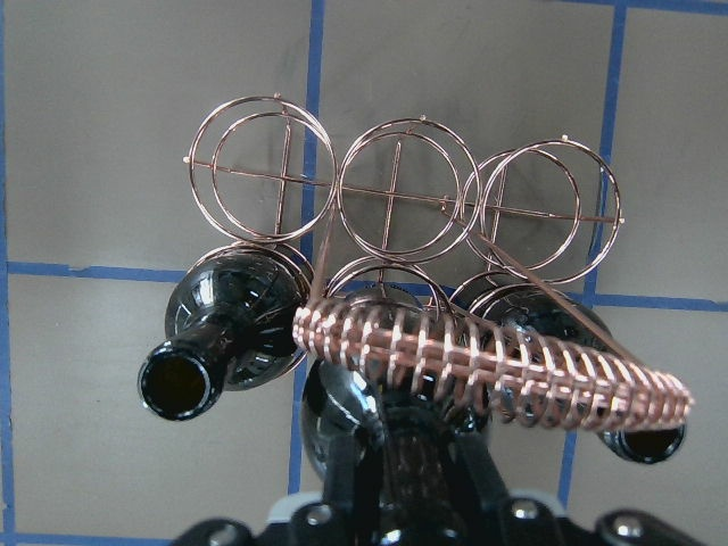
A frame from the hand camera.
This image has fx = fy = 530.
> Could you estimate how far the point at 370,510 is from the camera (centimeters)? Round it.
Approx. 12 centimeters
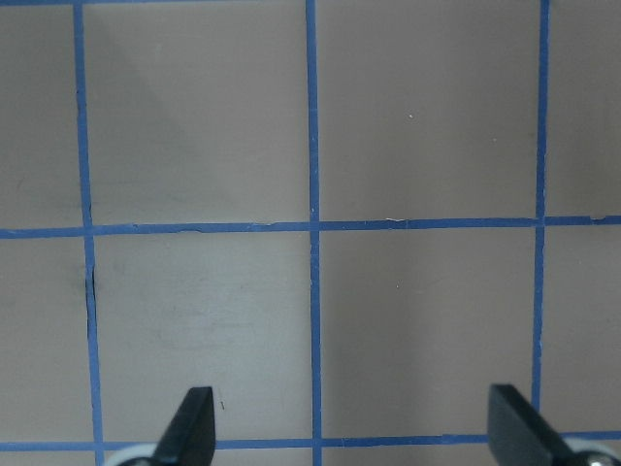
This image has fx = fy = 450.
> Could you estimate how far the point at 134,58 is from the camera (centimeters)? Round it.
Approx. 47 centimeters
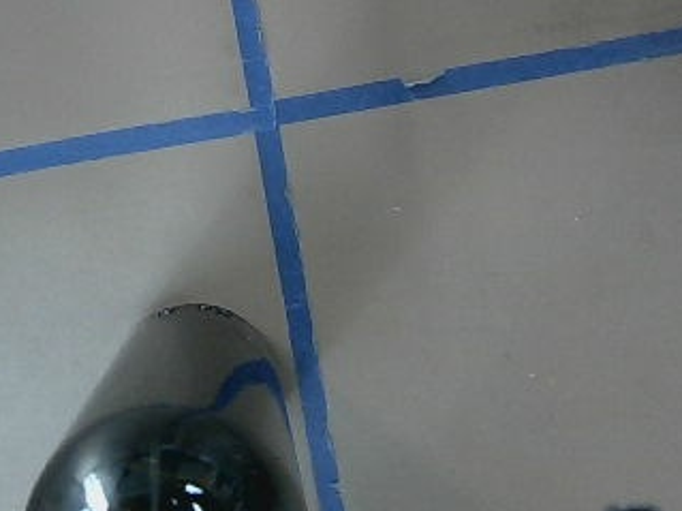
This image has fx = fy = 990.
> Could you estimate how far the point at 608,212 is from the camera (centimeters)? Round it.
Approx. 40 centimeters
